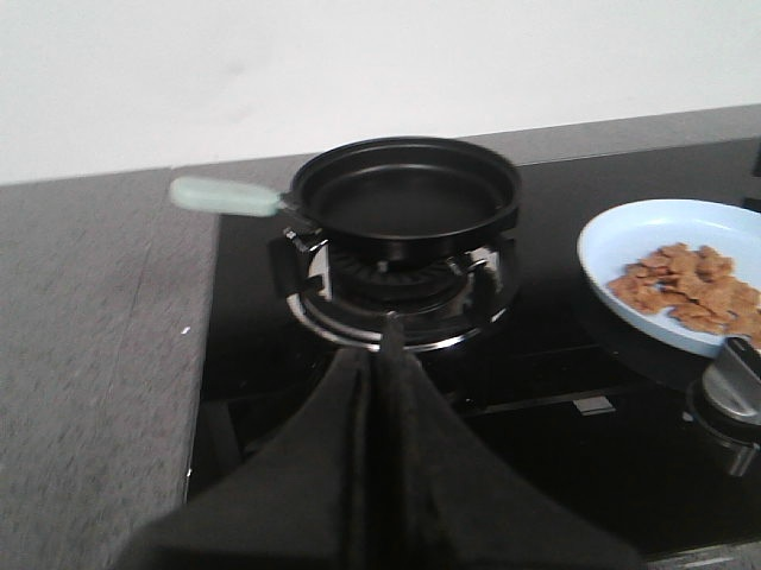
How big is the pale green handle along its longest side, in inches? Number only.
2.6
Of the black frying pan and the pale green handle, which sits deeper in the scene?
black frying pan
